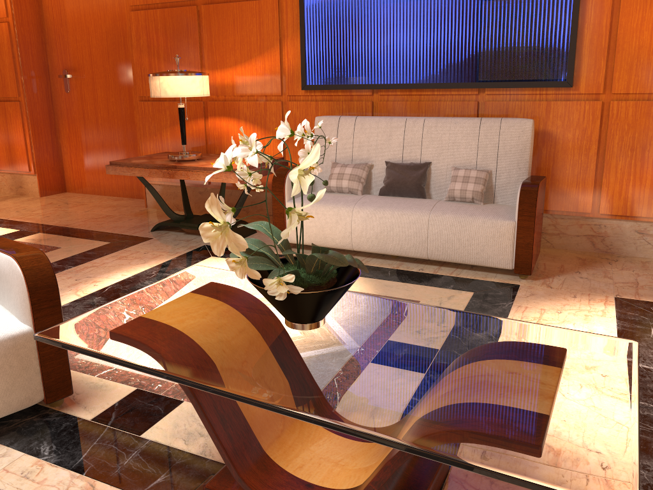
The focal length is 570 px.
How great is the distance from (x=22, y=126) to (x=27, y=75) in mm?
536

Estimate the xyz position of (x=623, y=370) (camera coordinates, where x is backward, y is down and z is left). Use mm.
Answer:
(-1389, 364, -731)

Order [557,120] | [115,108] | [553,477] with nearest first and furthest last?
[553,477] < [557,120] < [115,108]

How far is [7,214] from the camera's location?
5.47 meters

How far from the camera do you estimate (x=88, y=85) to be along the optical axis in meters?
6.03

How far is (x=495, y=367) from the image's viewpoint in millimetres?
1415

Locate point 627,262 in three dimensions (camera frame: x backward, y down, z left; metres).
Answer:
(-3.73, 0.27, -1.99)

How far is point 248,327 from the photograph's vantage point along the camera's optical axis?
167cm

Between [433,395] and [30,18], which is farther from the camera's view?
[30,18]

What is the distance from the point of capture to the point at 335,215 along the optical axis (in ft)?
12.7

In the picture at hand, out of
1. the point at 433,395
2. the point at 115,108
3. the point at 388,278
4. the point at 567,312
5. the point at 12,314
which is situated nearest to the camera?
the point at 433,395

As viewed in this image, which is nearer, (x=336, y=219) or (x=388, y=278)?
(x=388, y=278)

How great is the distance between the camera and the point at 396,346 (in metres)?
1.54

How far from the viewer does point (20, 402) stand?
6.67 ft

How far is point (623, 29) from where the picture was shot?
140 inches

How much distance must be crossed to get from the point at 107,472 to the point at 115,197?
4.81 m

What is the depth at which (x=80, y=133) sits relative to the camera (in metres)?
6.25

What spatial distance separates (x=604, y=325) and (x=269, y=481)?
1.97 meters

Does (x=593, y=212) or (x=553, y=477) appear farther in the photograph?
(x=593, y=212)

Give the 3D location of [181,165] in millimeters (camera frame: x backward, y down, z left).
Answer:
(-4206, -423, 1080)

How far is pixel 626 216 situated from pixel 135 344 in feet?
11.2

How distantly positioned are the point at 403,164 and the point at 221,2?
2.16 metres

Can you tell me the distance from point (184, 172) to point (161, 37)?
63.5 inches
